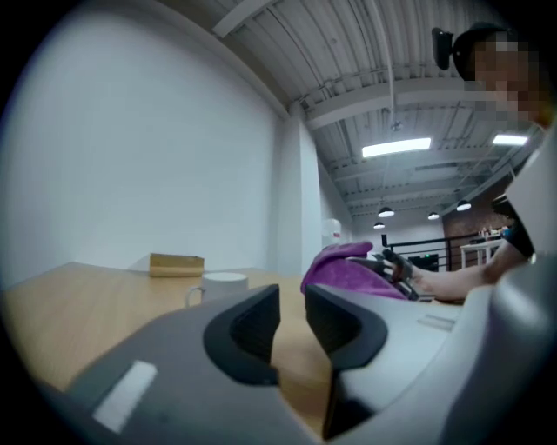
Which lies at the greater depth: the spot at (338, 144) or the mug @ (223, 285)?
The spot at (338, 144), it's more distant.
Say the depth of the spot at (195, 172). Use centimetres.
58.4 centimetres.
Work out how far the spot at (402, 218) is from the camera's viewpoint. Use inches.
The depth is 133.2 inches.
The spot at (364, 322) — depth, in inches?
It's roughly 1.9 inches from the lens.
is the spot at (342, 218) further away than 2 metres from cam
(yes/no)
yes
